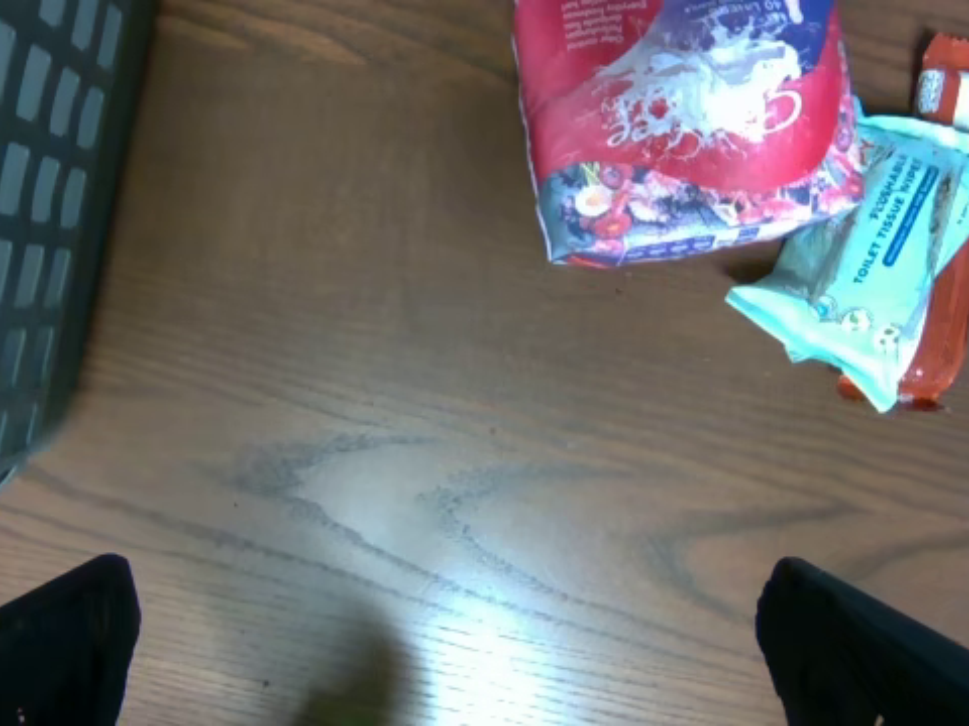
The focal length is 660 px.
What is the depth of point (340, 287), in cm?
33.8
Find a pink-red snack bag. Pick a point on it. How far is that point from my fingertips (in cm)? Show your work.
Where the fingertips would meet: at (436, 595), depth ≈ 9.5 cm
Pink-red snack bag: at (695, 158), depth ≈ 26.7 cm
Ahead = object depth − fingertip depth = 26.7 − 9.5 = 17.2 cm
Right of the fingertips ≈ 10.4 cm
Down from the fingertips ≈ -11.8 cm
Straight-line distance = √(ahead² + right² + down²) = √(17.2² + 10.4² + (-11.8)²) = 23.3 cm
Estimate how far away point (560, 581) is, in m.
0.341
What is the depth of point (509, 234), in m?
0.331
